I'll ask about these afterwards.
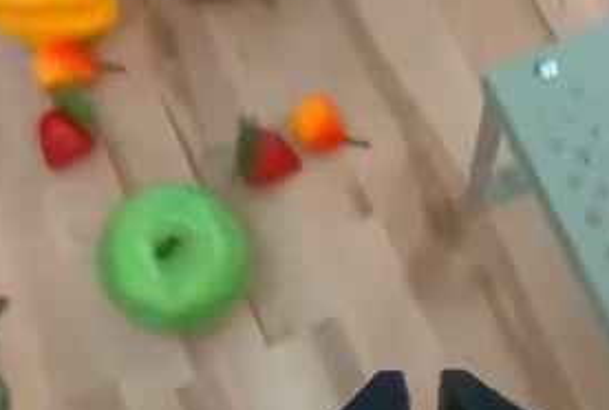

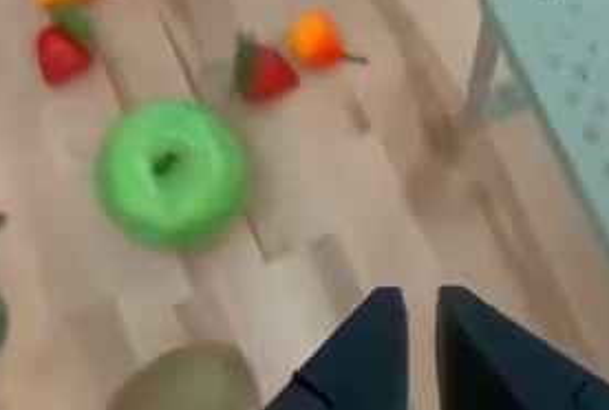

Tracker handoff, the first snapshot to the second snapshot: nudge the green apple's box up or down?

up

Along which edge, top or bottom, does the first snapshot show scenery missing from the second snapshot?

top

